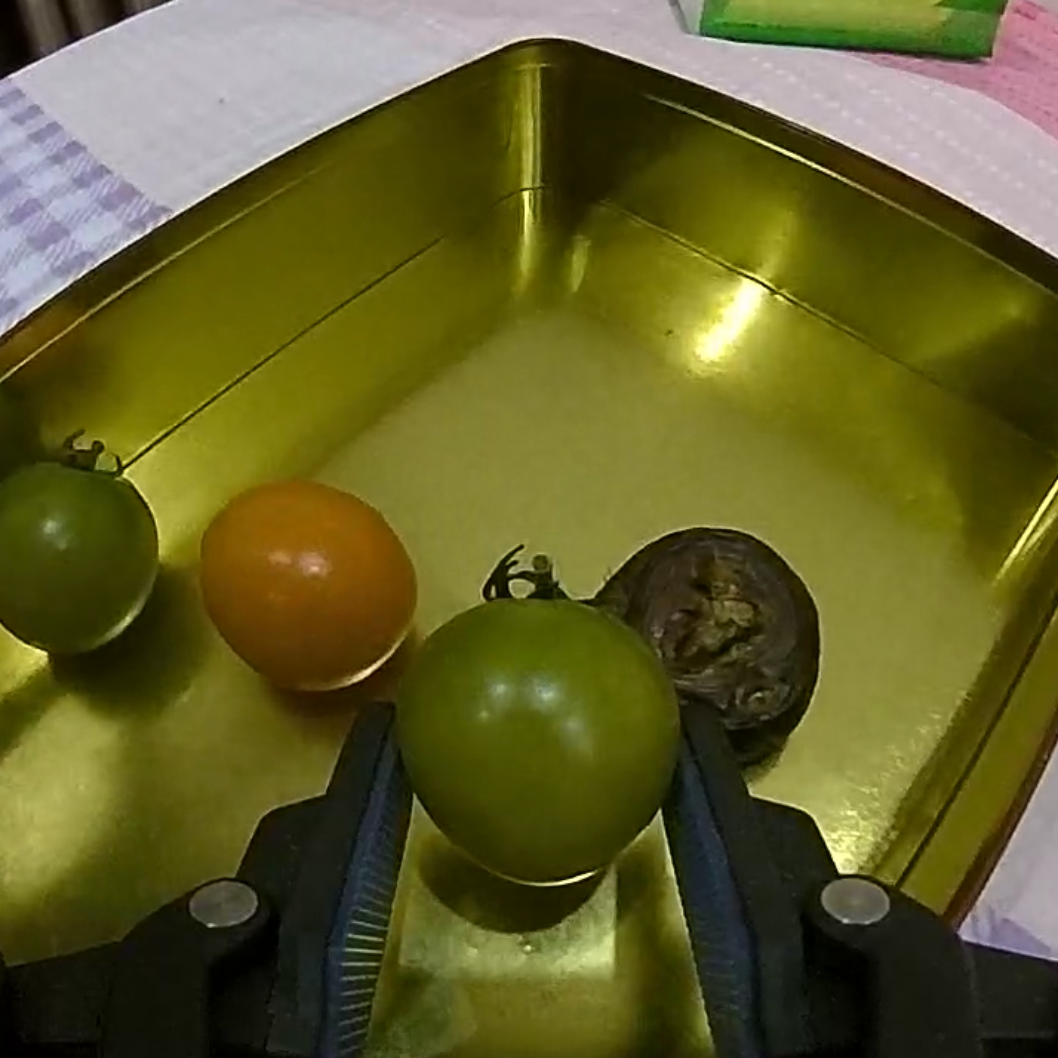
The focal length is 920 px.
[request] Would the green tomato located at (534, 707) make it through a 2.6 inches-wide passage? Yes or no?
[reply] Yes.
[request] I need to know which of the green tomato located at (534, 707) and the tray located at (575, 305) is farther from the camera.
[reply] The tray.
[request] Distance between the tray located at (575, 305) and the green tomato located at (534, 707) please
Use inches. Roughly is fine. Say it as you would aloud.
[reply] Five inches.
